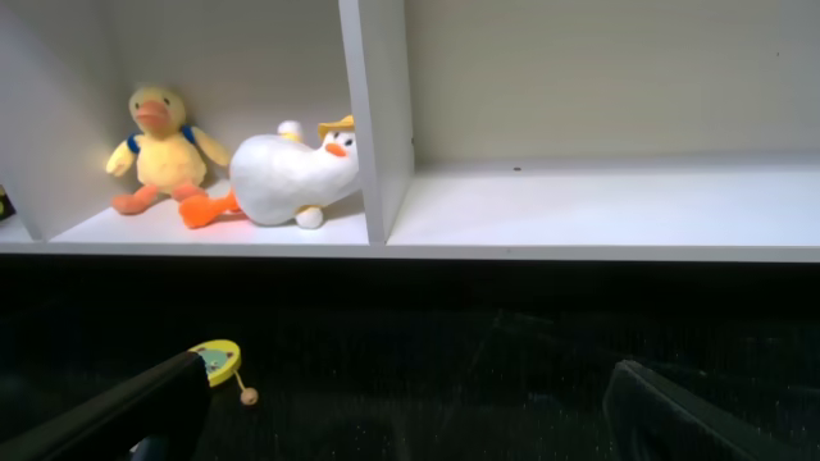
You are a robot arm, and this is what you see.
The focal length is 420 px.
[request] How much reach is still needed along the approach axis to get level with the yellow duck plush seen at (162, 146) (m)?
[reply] About 0.330 m, forward only.
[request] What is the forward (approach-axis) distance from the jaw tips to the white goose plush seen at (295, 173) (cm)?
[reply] 24.1 cm ahead.
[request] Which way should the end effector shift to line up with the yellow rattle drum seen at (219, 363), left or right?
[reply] Left, judging by the image.
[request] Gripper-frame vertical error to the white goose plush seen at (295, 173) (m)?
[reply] The up/down move of the end effector in its own frame that lines it up with the white goose plush seen at (295, 173) is 0.041 m down.
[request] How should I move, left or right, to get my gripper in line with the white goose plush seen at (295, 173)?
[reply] Left for the white goose plush seen at (295, 173).
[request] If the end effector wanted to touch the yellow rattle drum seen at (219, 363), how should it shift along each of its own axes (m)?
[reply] Move the gripper 0.151 m left, 0.170 m down and 0.165 m forward.
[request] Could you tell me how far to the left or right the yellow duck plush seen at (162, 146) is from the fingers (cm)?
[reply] Maybe 25.2 cm left.
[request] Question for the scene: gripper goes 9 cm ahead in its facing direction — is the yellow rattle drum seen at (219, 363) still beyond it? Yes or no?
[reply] Yes.
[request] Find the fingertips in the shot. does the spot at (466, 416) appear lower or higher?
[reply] The spot at (466, 416) is lower in the shot.
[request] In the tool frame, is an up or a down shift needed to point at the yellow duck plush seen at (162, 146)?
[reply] In the gripper's own frame, the vertical direction toward the yellow duck plush seen at (162, 146) is down.
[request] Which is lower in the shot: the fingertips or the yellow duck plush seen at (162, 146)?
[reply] In the shot, the fingertips appear lower than the yellow duck plush seen at (162, 146).
